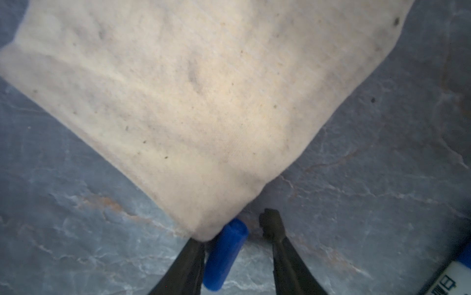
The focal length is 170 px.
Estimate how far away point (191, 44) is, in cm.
7.2
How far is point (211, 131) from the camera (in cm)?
7.7
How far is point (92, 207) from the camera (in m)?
0.094
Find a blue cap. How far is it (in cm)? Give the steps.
Location: (234, 232)
Endpoints: (213, 249), (234, 260)
Apparent size = √((234 - 213)² + (260 - 249)²) = 24 px
Actual size ≈ 1.3 cm
Distance from the camera = focal length · actual size / apparent size = 170 · 1.3 / 24 = 9.2 cm
